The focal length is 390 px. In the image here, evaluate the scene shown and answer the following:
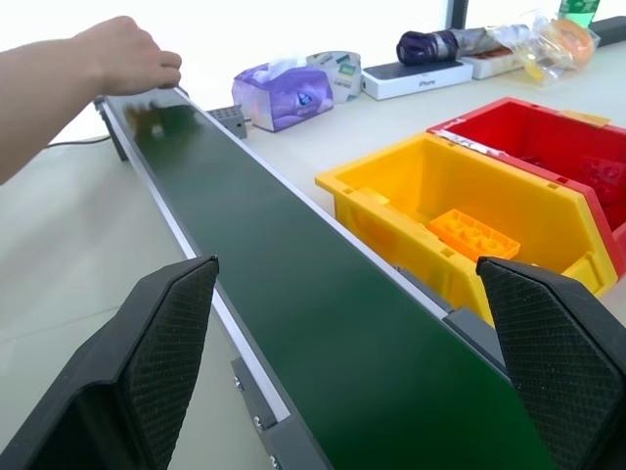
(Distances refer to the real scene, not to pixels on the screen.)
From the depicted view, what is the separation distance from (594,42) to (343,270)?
28.01 inches

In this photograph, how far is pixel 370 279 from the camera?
0.648 feet

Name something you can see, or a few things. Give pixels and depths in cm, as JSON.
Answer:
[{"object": "flat white rectangular box", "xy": [420, 77], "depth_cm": 60.8}, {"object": "red open-topped plastic bin", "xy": [548, 148], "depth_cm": 35.9}, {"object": "purple soft tissue pack", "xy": [286, 96], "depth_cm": 52.7}]

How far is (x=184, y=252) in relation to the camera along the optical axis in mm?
229

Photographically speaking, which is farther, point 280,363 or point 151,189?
point 151,189

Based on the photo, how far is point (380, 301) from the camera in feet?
0.603

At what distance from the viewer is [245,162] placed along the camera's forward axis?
12.69 inches

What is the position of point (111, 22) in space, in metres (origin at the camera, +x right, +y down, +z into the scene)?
(-0.212, -0.226, 0.399)

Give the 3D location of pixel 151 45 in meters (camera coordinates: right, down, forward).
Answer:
(-0.181, -0.214, 0.425)

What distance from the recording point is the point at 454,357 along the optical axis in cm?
15.3

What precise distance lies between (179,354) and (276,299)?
0.115 metres

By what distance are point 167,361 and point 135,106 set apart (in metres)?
0.475

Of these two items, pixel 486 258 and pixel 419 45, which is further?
pixel 419 45

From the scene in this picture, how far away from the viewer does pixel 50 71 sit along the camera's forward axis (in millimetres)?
318

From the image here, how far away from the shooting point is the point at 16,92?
0.966ft

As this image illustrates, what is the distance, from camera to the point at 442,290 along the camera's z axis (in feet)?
0.718

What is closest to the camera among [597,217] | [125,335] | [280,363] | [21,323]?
[125,335]

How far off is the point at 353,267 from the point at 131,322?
0.150 m
